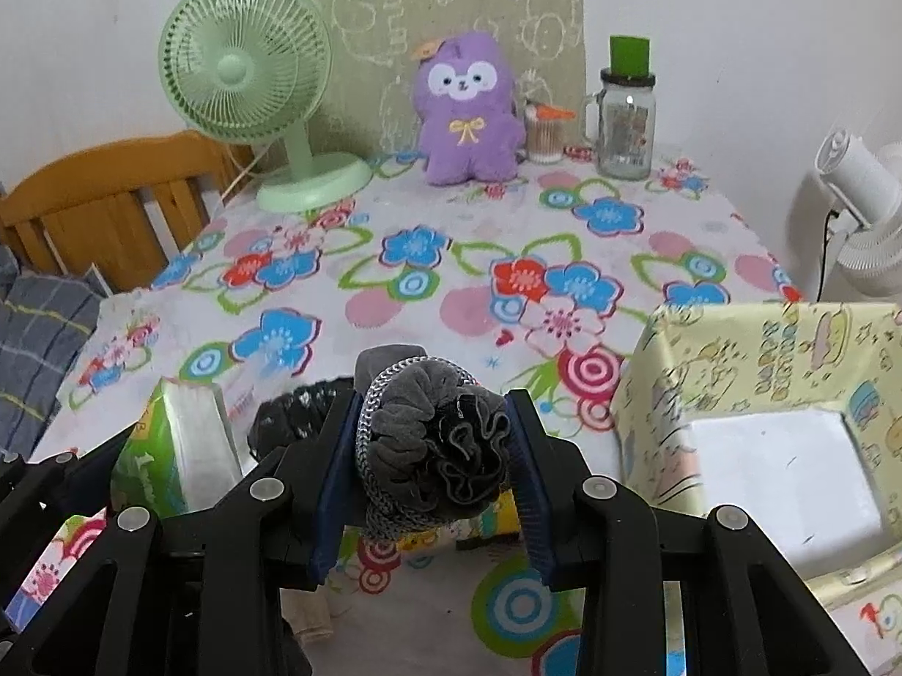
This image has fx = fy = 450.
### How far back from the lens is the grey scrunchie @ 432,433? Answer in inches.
Maybe 3.8 inches.

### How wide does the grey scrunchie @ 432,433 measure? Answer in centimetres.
Around 3.5 centimetres across.

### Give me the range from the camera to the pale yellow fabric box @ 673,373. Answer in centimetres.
About 17.1 centimetres from the camera.

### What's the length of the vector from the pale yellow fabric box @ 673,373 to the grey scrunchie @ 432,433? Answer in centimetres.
Estimated: 12.7 centimetres.

